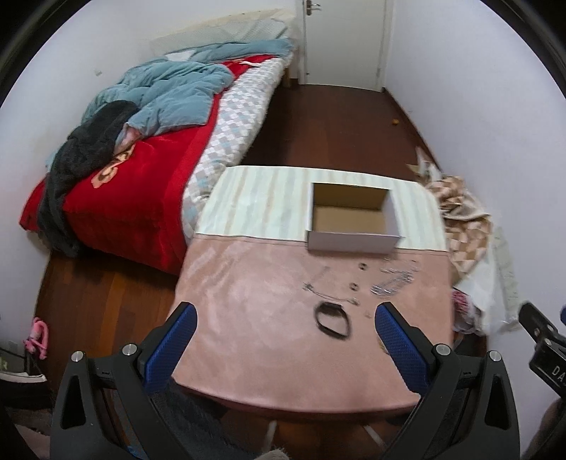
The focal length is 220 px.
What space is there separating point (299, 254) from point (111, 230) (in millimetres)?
618

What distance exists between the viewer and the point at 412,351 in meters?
0.07

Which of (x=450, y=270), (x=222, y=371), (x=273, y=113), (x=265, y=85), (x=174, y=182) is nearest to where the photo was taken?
(x=222, y=371)

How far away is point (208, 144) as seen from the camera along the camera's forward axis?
1.918ft

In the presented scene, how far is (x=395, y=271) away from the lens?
390 mm

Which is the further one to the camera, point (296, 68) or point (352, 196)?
point (296, 68)

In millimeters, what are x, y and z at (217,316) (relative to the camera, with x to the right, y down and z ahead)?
(-122, 139, 364)

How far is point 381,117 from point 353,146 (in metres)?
0.61

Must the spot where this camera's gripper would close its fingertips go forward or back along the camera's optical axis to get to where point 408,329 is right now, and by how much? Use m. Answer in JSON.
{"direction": "back", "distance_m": 0.050}

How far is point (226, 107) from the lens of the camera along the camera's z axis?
702mm

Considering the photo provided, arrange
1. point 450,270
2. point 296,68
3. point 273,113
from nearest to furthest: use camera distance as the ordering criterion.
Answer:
1. point 450,270
2. point 273,113
3. point 296,68

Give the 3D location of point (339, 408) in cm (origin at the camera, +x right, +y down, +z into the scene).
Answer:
(9.0, 27.8, 27.0)

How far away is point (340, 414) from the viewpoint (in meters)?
0.27

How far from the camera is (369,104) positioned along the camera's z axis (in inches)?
64.34

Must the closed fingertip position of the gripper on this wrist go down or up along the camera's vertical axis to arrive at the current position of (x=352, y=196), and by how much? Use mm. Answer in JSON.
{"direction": "up", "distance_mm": 127}

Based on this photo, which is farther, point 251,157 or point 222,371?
point 251,157

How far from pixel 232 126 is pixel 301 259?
1.728 feet

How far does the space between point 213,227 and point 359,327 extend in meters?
0.36

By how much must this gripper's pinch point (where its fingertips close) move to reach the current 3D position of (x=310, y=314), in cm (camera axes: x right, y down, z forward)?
(4.6, 9.5, 23.1)

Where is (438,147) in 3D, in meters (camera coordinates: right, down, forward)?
(0.995, -0.598, 1.050)

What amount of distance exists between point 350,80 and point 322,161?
57.64 inches

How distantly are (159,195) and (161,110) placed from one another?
0.41 meters

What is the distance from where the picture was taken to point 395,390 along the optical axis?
27.4 cm

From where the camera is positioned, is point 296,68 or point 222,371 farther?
point 296,68

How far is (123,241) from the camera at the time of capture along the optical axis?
583 millimetres

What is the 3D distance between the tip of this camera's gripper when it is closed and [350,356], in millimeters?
272

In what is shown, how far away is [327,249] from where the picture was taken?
0.42m
